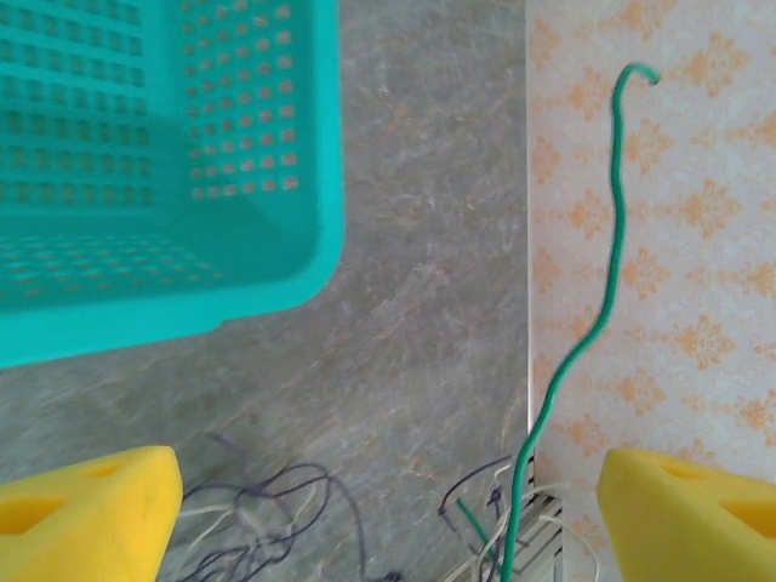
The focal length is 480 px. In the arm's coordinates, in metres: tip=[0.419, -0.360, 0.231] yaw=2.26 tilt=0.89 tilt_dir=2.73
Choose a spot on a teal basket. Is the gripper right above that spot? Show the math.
Teal basket: at (171, 132)
Where the gripper would land: (82, 341)
Gap right in the image ~ 0.047 m
Gap up in the image ~ 0.107 m
Image right, in the arm's axes = (cos(yaw), sin(yaw)) = (cos(2.26), sin(2.26)) = (-0.636, 0.772)
Image up, in the arm's axes = (-sin(yaw), cos(yaw)) = (-0.772, -0.636)
Move = gap right * image right + gap up * image up = 0.047 * (-0.636, 0.772) + 0.107 * (-0.772, -0.636) = (-0.112, -0.032) m
New position = tip + move = (0.419, -0.360) + (-0.112, -0.032) = (0.307, -0.392) m
Distance to move = sqrt((-0.112)**2 + (-0.032)**2) = 0.116 m
Lined up (within 0.02 m)? 0.116 >= 0.02, so no
